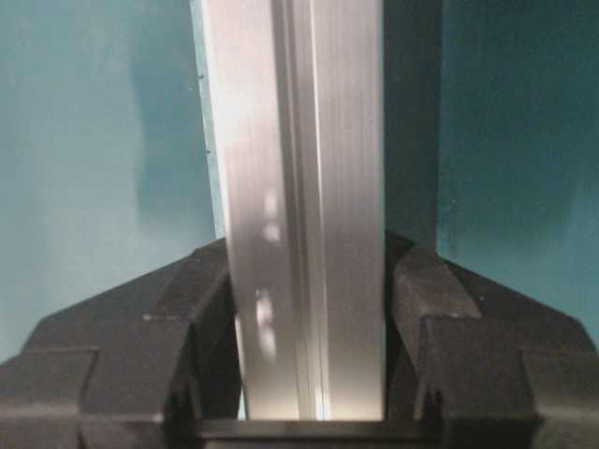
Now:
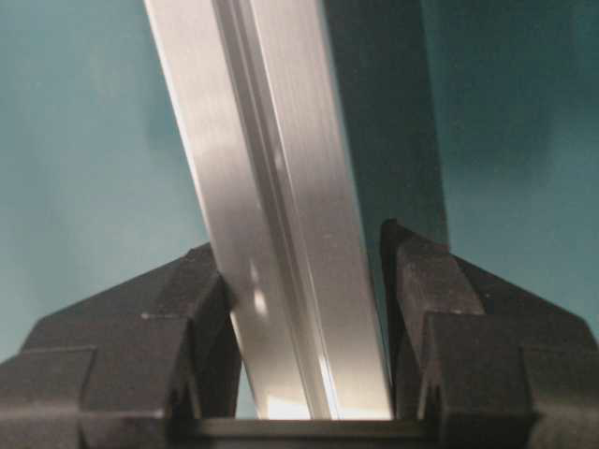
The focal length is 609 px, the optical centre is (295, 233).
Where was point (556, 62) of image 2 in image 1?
out of view
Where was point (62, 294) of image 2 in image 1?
[47, 285]
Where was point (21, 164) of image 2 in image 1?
[31, 135]
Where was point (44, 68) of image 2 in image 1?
[81, 35]
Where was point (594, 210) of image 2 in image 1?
out of view
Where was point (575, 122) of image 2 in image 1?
out of view
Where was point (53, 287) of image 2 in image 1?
[39, 276]
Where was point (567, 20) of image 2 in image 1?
out of view
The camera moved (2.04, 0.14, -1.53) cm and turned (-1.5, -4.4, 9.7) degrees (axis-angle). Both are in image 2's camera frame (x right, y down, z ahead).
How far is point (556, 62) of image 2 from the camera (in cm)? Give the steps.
In image 1: out of view, so can't triangulate
Depth ≈ 16.4 cm
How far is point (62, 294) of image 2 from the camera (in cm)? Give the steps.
In image 1: (47, 285)
Lens distortion: small
Corrected for the turn = (47, 285) rotated by (1.5, 4.4, -9.7) degrees = (111, 304)
Parallax in x = 111 − 62 = 49 px
Pixels from centre = 111 − 295 = -184 px
Depth = (focal length × move right − pixels from centre × move ahead) / parallax = (609 × 2.04 − (-184) × (-1.53)) / 49 = (1242.36 − 281.52) / 49 = 960.84 / 49 = 19.6 cm
